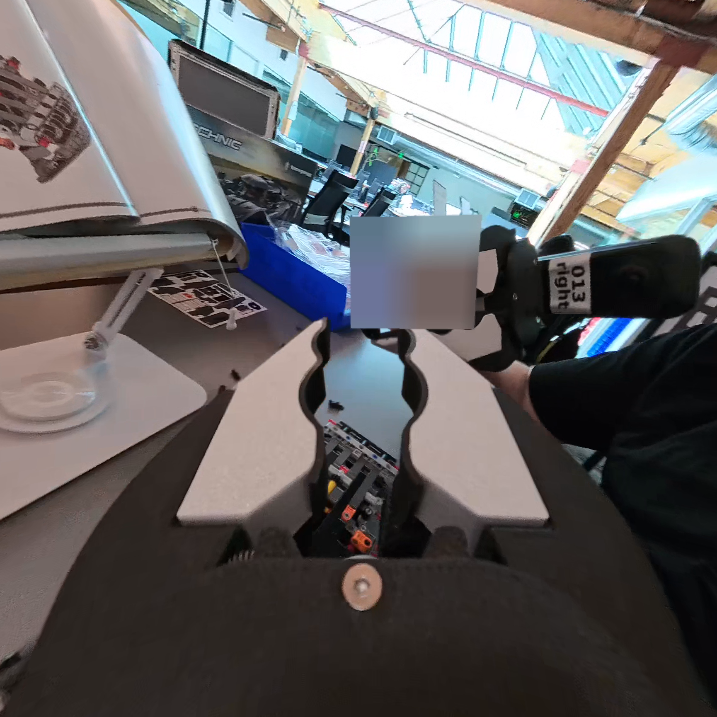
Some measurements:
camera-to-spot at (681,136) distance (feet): 10.8
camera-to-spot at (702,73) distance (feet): 9.3
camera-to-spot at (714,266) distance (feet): 2.3
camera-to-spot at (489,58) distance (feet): 15.9
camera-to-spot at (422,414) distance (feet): 0.3
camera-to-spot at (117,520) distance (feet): 0.2
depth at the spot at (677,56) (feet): 9.3
